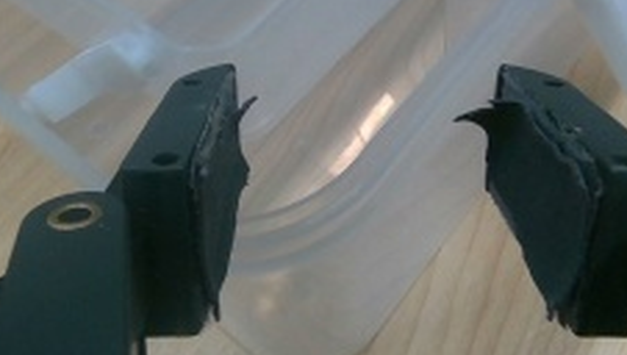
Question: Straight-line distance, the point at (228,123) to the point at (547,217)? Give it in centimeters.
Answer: 4.9 cm

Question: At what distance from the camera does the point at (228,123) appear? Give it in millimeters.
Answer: 95 mm

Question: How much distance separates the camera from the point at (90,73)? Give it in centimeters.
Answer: 20.1 cm

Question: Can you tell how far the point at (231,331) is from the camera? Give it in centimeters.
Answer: 20.7 cm

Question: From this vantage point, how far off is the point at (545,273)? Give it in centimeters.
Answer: 8.7 cm

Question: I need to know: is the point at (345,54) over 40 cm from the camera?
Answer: No

